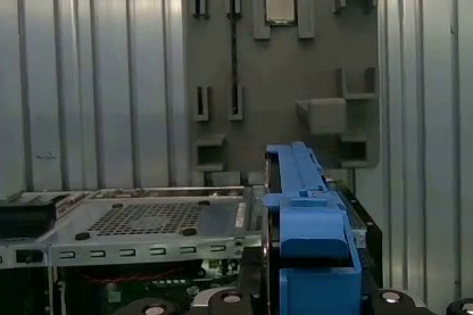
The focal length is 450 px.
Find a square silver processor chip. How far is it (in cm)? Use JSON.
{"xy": [280, 0], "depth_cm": 47.9}
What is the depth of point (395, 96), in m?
0.501
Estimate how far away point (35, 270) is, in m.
0.477
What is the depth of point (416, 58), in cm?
50.3
